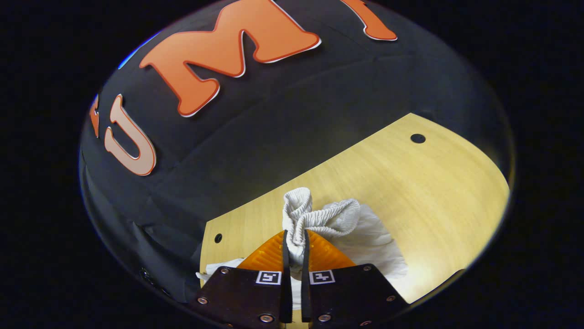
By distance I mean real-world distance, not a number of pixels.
As the crow flies, the spot at pixel (357, 115) to the spot at pixel (364, 105) is 3.8 cm.
Taking depth into account, the spot at pixel (253, 262) and the spot at pixel (353, 97) are 39.0 cm apart.
Measured point to point, the spot at pixel (327, 113) and the spot at pixel (334, 95) are 5.2 cm apart.
